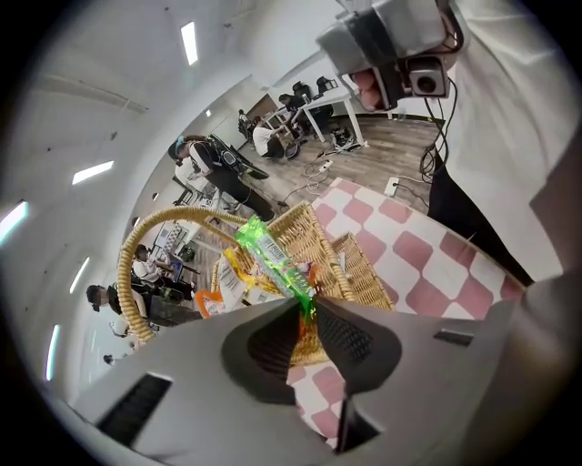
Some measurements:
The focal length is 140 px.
If you measured straight from the spot at <309, 190> to the spot at <328, 179> with a ruler, what would you get, in millimetres?
About 299 millimeters, straight-line.

In this picture, how far from the camera is the spot at <328, 179>, in millimetres?
Somewhere near 1724 millimeters.

How much distance separates the camera from the spot at <268, 196>, in millimetres?
The camera is 2368 millimeters from the spot at <268, 196>.

What's the distance from my viewpoint to the spot at <411, 204>, in millimetres?
It's about 997 millimeters away.

